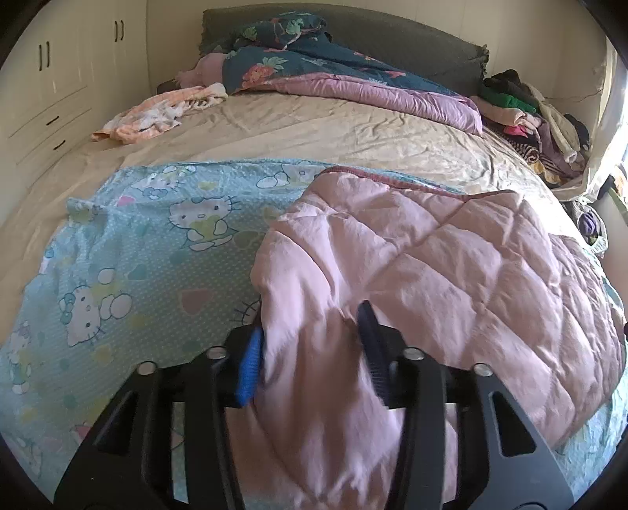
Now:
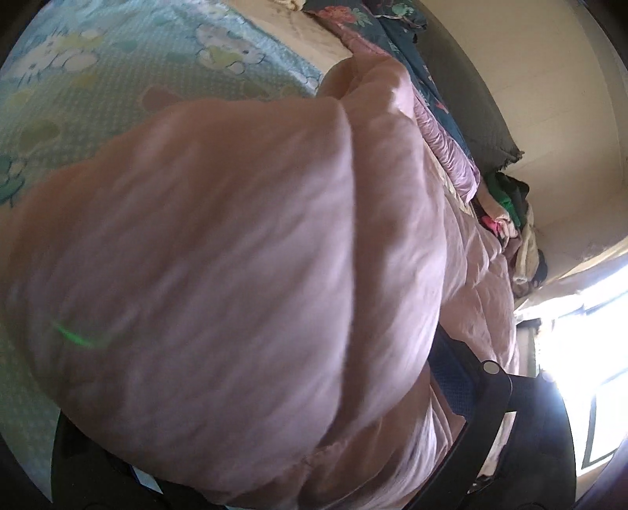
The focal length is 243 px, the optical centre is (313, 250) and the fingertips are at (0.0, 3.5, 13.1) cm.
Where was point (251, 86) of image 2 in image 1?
[240, 236]
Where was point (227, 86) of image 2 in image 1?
[225, 252]
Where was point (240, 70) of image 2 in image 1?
[224, 227]
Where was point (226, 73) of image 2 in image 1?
[217, 241]
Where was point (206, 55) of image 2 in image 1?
[194, 234]
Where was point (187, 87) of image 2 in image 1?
[202, 277]
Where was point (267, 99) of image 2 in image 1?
[258, 236]
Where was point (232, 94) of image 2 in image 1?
[234, 256]
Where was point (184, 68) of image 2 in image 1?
[189, 263]
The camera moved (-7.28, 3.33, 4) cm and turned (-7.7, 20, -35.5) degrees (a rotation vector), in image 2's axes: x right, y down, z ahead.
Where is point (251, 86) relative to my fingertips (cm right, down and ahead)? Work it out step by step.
Same point in image 1: (240, 236)
Lens distortion: too large to triangulate
Depth ≈ 18.5 cm
Right of the camera ≈ -5.9 cm
Down from the camera ≈ -15.4 cm
Offset = (right, down, depth) - fingertips = (-5.9, -15.4, 18.5) - (0.0, 3.5, 13.1) = (-5.9, -18.9, 5.4) cm
Would the fingertips close on that exact spot? no
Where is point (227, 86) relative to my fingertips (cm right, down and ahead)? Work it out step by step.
Same point in image 1: (225, 252)
Lens distortion: too large to triangulate
Depth ≈ 16.6 cm
Right of the camera ≈ -7.5 cm
Down from the camera ≈ -14.3 cm
Offset = (right, down, depth) - fingertips = (-7.5, -14.3, 16.6) - (0.0, 3.5, 13.1) = (-7.5, -17.8, 3.5) cm
Would the fingertips close on that exact spot? no
